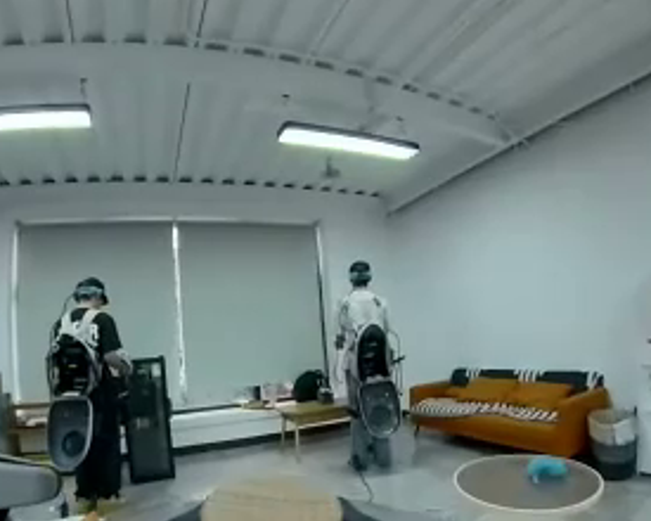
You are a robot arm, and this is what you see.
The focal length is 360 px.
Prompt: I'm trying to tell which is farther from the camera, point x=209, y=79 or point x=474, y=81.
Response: point x=474, y=81

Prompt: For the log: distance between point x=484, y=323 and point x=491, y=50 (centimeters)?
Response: 256 cm

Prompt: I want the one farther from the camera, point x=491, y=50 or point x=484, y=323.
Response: point x=484, y=323

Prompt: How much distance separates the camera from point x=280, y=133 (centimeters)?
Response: 254 cm

